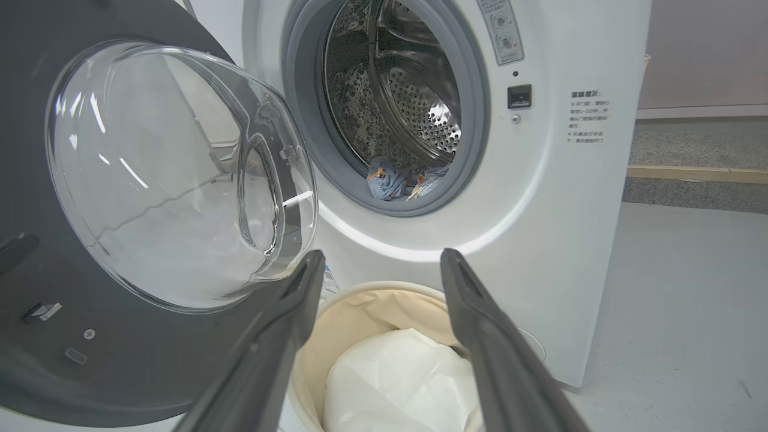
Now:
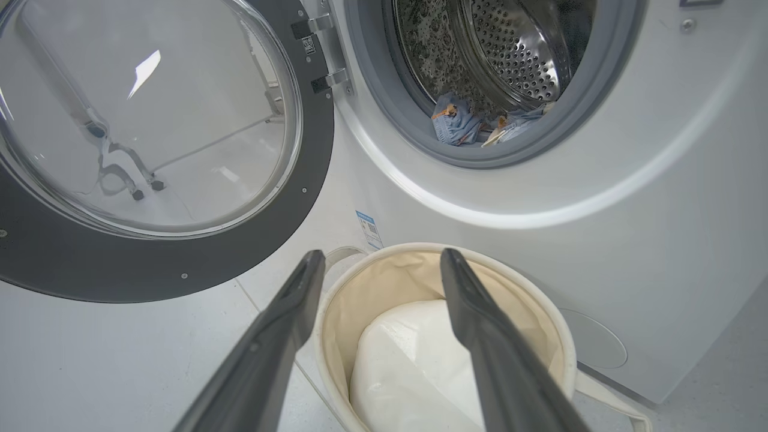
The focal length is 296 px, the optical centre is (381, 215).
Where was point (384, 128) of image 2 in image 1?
[329, 189]
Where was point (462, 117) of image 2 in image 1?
[390, 178]
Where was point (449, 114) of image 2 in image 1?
[379, 176]
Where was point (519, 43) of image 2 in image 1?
[431, 112]
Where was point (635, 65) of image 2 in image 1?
[492, 142]
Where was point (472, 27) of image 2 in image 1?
[393, 100]
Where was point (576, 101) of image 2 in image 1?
[462, 165]
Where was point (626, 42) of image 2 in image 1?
[483, 128]
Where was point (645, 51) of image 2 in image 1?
[496, 133]
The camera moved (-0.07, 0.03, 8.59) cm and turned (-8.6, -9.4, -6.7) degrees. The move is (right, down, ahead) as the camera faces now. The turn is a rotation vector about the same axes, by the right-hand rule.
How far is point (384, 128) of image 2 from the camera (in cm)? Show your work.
In image 1: (329, 189)
Lens distortion: small
Without the rotation = (329, 189) rotated by (8.6, 9.4, 6.7) degrees = (383, 141)
Shift in y = 141 - 128 = 13 px
Pixels from centre = 141 - 215 = -74 px
Depth = (focal length * move down - pixels from centre * move ahead) / shift = (296 * 0.03 - (-74) * 8.59) / 13 = (8.88 - (-635.66)) / 13 = 644.54 / 13 = 49.6 cm
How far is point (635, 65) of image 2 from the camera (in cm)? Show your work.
In image 1: (492, 142)
Lens distortion: too large to triangulate
Estimated depth: about 21.9 cm
